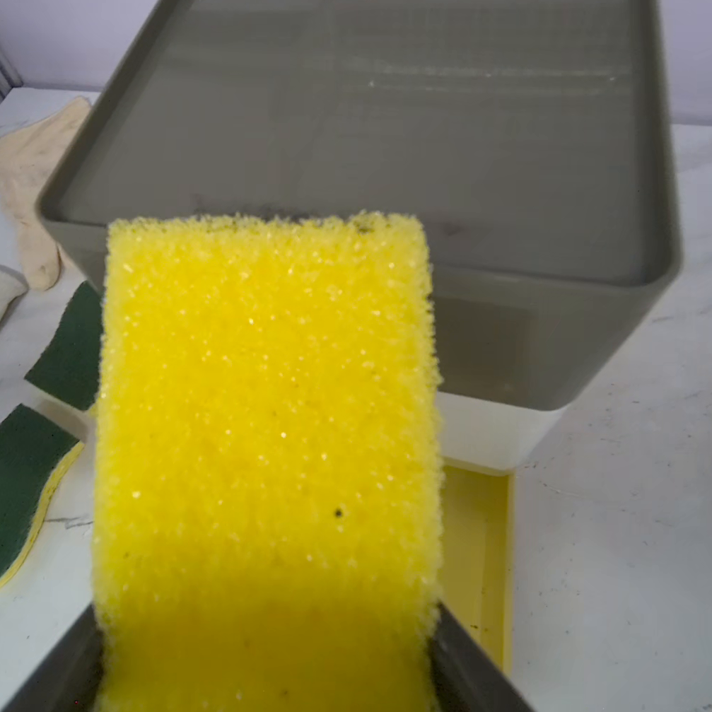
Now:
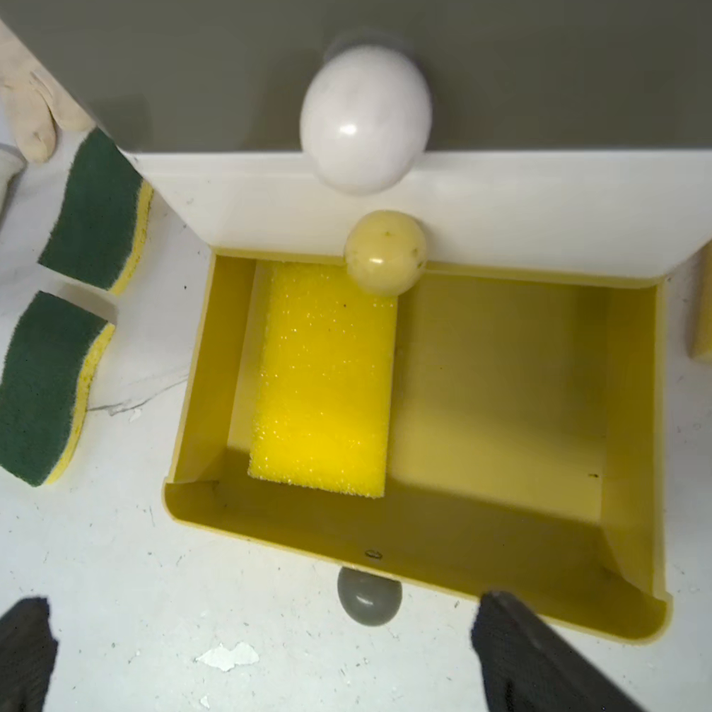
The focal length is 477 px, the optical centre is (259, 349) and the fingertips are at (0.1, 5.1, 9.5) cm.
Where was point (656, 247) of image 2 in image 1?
[501, 449]
